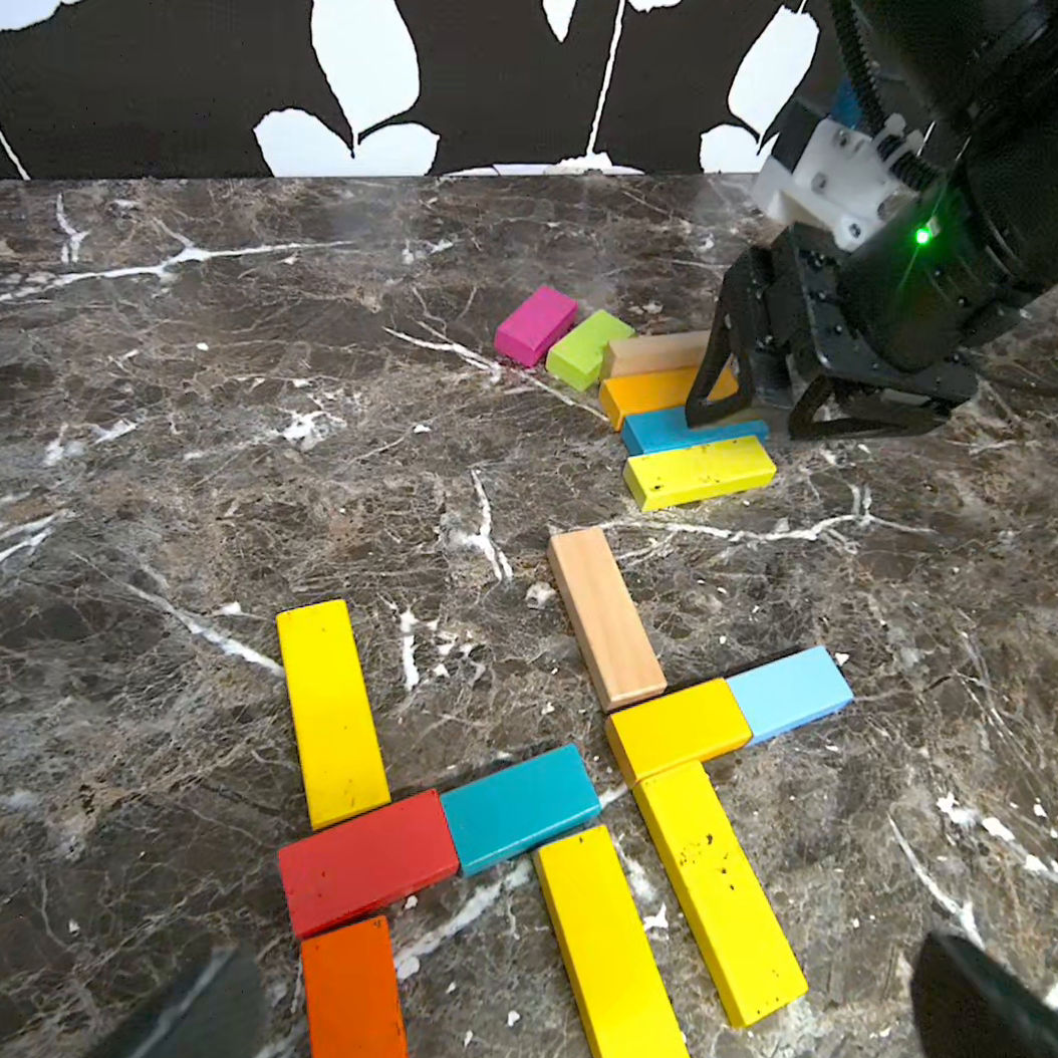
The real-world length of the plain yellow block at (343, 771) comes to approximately 9 cm.
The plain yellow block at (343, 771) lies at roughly 26 cm from the camera.
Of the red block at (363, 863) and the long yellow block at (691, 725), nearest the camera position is the red block.
